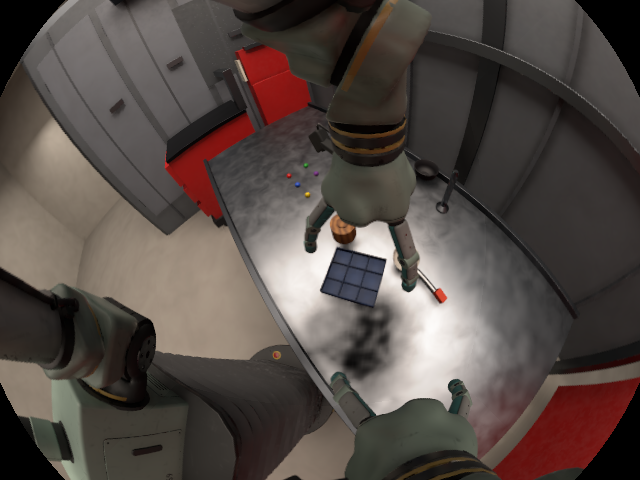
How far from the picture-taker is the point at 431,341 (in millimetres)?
414

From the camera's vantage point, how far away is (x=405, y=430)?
75 mm

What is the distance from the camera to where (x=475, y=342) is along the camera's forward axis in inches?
14.95

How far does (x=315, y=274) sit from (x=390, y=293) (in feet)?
0.669

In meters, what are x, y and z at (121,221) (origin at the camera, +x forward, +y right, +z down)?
(2.609, -3.591, -0.335)

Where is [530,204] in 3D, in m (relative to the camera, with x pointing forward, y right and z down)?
(0.695, 1.095, -0.185)

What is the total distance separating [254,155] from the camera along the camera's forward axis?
0.921 m

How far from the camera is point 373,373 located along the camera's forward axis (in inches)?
16.03

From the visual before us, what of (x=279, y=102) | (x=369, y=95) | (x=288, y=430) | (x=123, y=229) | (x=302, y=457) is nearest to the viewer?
(x=369, y=95)

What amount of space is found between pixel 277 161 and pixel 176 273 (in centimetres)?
166.1

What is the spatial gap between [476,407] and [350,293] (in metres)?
0.462

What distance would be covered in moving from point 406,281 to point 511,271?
0.512m

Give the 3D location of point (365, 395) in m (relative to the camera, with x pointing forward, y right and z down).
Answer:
(0.383, 0.104, 0.355)

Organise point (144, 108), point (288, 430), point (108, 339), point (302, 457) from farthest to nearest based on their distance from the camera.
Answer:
point (144, 108)
point (302, 457)
point (288, 430)
point (108, 339)

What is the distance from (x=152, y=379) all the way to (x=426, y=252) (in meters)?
0.707

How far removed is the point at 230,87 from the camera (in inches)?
42.10

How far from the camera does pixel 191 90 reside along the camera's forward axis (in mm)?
1218

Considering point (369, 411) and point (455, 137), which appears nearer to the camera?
point (369, 411)

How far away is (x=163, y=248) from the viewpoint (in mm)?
1958

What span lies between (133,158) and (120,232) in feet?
7.118

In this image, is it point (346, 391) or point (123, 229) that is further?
point (123, 229)

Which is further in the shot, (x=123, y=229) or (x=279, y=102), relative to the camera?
(x=123, y=229)

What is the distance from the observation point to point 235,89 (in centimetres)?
110.0
